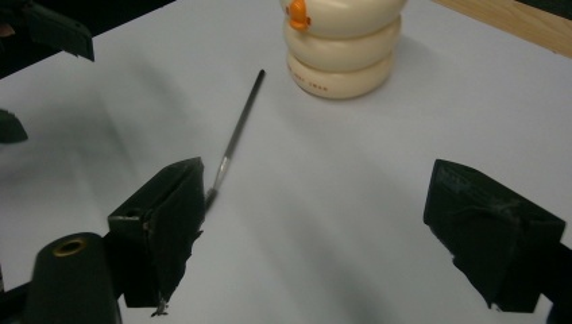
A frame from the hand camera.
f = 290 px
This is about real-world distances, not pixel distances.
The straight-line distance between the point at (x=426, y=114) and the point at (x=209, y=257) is 22 centimeters.
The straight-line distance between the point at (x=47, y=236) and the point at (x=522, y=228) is 30 centimeters.
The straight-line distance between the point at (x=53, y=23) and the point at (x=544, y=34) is 47 centimeters.
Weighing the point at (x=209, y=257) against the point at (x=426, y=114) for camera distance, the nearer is the point at (x=209, y=257).
